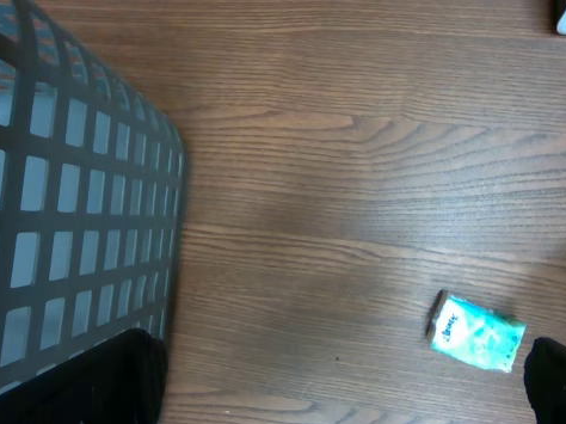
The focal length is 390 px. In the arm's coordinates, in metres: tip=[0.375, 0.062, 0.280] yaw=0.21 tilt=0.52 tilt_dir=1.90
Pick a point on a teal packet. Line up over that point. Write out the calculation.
Teal packet: pixel (477, 335)
Spot straight below the gripper: (360, 267)
Error right in the image ≈ 0.104 m
Error up in the image ≈ -0.056 m
Image right, in the arm's axes = (cos(yaw), sin(yaw)) = (cos(0.21), sin(0.21)) = (0.978, 0.208)
Image up, in the arm's axes = (-sin(yaw), cos(yaw)) = (-0.208, 0.978)
Move = error right * image right + error up * image up = 0.104 * (0.978, 0.208) + (-0.056) * (-0.208, 0.978) = (0.113, -0.033) m
Goal = tip + move = (0.375, 0.062) + (0.113, -0.033) = (0.488, 0.029) m
Length of the move = sqrt(0.113^2 + (-0.033)^2) = 0.118 m
Lined up before the move (within 0.02 m)? 0.118 >= 0.02, so no
